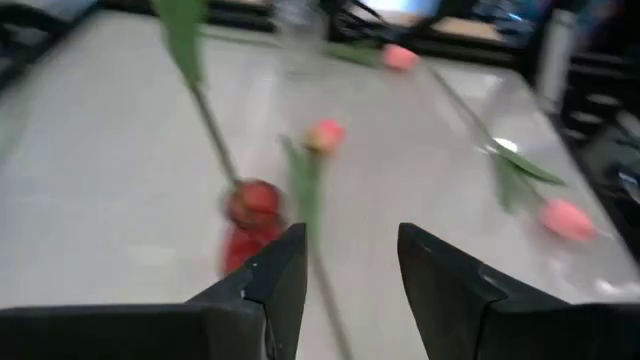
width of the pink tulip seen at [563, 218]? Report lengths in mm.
~32 millimetres
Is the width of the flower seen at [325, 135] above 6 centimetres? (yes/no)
No
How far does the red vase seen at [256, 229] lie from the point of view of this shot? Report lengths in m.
~0.196 metres
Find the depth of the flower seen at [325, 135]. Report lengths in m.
~0.357 metres
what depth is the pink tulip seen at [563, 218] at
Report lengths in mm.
~324 millimetres
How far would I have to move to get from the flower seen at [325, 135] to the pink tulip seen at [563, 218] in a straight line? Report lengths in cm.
~25.8 centimetres
